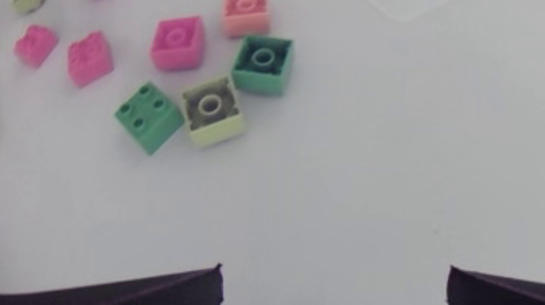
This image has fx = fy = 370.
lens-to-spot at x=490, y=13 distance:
25.7 cm
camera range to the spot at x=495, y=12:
25.8 cm
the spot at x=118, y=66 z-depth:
26.1 cm
